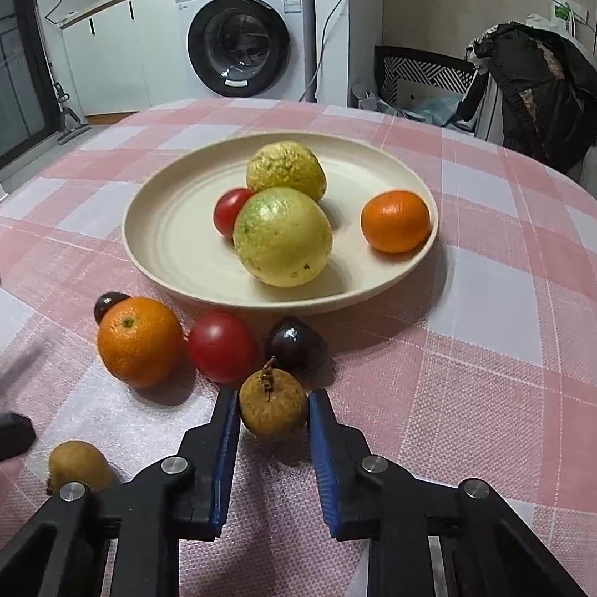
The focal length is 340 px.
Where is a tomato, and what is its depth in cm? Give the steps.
Location: (223, 348)
Edge pixels: (194, 363), (250, 330)
Size in the image = sqrt((250 - 194)^2 + (363 - 330)^2) = 65 px
Real size: about 2.6 cm
Distance from the camera = focal length * real size / size in the image = 340 * 2.6 / 65 = 13.6 cm
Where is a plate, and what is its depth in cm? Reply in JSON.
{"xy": [171, 238], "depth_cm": 21.3}
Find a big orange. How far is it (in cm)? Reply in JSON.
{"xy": [140, 340], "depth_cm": 12.8}
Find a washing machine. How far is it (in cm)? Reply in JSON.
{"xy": [220, 30], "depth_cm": 110.6}
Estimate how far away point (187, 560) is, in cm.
10.0
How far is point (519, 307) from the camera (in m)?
0.160
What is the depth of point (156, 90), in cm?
163.7
